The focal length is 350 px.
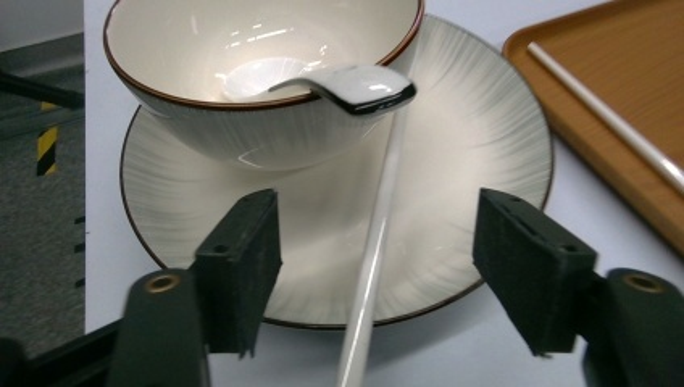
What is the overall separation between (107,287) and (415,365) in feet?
0.420

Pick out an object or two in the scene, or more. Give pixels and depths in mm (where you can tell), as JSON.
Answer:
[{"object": "white chopstick", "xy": [375, 242]}, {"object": "plate", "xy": [484, 162], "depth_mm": 161}]

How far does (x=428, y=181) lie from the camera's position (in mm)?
161

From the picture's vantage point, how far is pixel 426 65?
0.192 metres

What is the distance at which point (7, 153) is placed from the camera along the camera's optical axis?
104.5 centimetres

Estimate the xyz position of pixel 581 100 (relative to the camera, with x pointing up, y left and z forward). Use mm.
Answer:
(51, -130, 189)

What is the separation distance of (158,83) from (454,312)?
144 millimetres

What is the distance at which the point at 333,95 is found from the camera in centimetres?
7.7

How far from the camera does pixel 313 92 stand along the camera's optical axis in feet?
0.312

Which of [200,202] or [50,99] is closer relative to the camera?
[200,202]

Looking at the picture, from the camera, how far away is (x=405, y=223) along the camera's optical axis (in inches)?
5.87

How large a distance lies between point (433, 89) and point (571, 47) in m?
0.103

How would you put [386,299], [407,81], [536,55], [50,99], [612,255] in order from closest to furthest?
[407,81], [386,299], [612,255], [536,55], [50,99]

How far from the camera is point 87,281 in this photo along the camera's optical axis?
5.77 inches

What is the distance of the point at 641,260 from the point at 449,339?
8.9 cm

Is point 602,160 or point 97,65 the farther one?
point 97,65

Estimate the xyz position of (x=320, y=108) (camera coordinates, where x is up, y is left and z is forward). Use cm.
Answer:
(2.4, 0.6, 10.1)

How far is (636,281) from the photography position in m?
0.062
